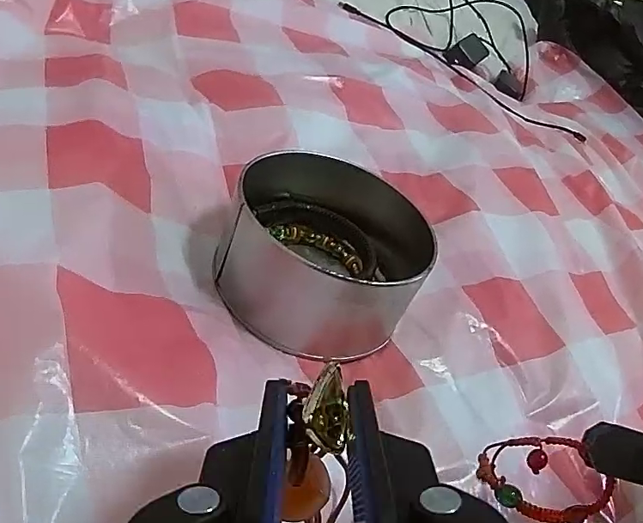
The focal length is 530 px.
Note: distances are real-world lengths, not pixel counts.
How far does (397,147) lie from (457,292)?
0.150 m

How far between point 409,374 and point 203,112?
0.208 metres

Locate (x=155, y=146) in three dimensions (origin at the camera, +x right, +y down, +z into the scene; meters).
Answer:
(-0.091, -0.063, 0.277)

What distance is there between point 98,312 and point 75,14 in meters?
0.317

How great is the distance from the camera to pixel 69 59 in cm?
31.3

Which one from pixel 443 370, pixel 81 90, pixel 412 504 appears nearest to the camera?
pixel 412 504

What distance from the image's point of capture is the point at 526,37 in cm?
81.1

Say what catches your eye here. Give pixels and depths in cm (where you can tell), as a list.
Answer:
- round silver tin (324, 264)
- gold-green pendant (327, 413): 11.9 cm

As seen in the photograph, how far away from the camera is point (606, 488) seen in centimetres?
23.9

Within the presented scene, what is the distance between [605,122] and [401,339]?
2.022 feet

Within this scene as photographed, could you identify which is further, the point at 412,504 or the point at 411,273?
the point at 411,273

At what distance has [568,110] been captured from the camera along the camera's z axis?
69.4cm

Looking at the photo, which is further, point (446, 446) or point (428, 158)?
point (428, 158)

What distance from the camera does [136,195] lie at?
0.789 feet

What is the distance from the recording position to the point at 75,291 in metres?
0.170

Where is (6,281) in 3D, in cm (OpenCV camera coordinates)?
(-10.8, 0.7, 15.9)

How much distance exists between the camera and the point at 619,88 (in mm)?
737

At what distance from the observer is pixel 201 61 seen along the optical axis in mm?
377
